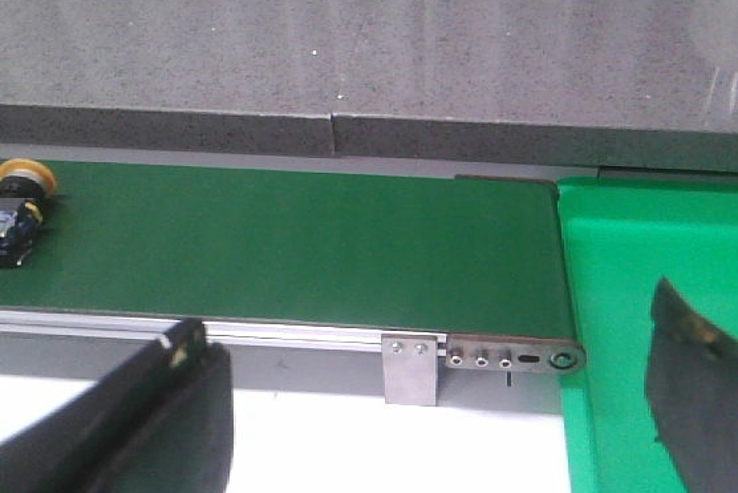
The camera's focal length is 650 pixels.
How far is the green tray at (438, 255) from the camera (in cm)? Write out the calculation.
Physical size: about 35.4 cm
Opposite edges: (42, 233), (562, 260)
Size in the image = sqrt((562 - 42)^2 + (260 - 233)^2) = 521 px
Distance from the camera = focal length * physical size / size in the image = 650 * 35.4 / 521 = 44.2 cm
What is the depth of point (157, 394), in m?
0.09
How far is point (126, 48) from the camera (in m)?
0.62
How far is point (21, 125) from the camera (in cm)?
55.1
